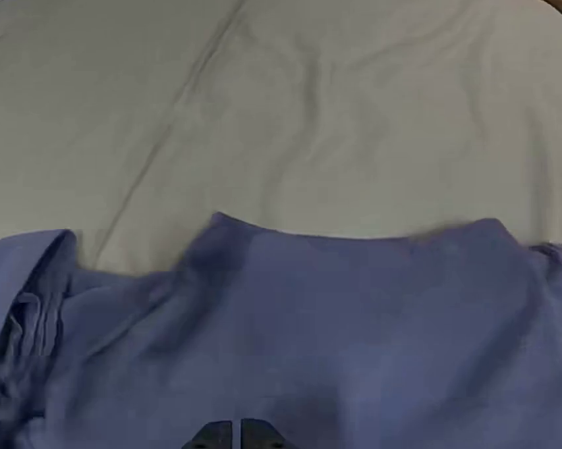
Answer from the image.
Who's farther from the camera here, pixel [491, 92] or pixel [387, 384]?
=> Pixel [491, 92].
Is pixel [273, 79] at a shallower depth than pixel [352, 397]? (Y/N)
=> N.
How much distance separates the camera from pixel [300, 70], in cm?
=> 28.6 centimeters.
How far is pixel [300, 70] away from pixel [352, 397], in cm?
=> 24.1 centimeters.
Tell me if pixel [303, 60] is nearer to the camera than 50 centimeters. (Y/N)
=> Y.
